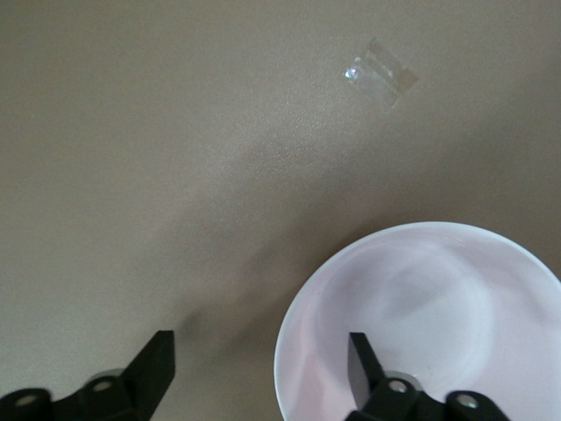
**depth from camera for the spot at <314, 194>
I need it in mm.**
171 mm or so.

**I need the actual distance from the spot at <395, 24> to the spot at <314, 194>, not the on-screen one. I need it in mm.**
Straight line: 90 mm.

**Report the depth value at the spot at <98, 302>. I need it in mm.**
Close to 182 mm.

